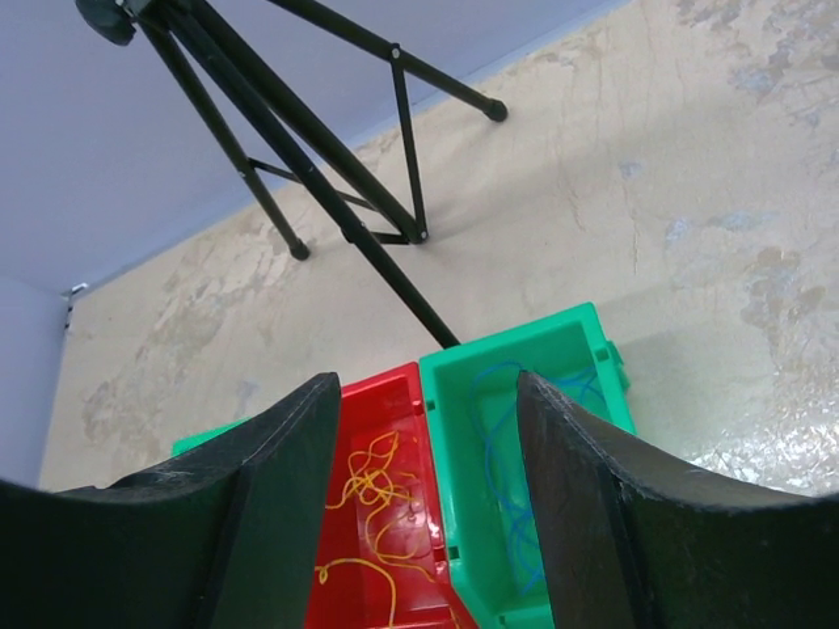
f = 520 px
How far to the left or right of where the gripper is pointing is the glossy green plastic bin seen at [469, 379]?
Answer: Right by 29 millimetres.
What's the sideways correction so the jaws line up with the red plastic bin seen at [383, 405]?
Answer: Left by 34 millimetres.
Determine the axial distance between the fingertips and the red plastic bin seen at [383, 405].
Answer: 120 millimetres.
